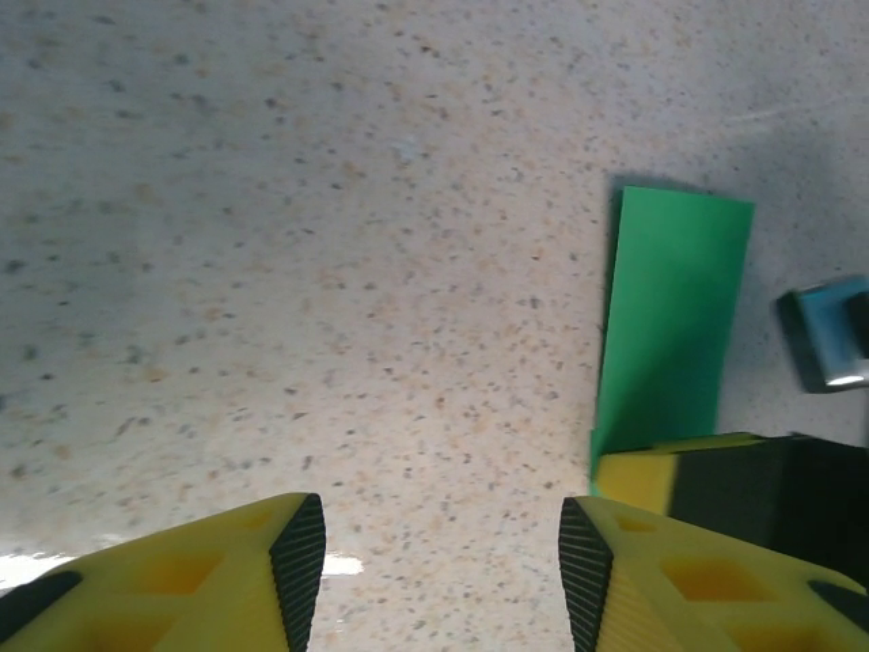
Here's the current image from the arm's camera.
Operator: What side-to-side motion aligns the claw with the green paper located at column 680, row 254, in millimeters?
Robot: right 108 millimeters
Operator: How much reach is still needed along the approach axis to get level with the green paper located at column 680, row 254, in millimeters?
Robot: roughly 163 millimeters
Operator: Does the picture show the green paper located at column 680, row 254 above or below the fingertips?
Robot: above
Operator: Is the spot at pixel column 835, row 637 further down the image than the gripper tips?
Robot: yes
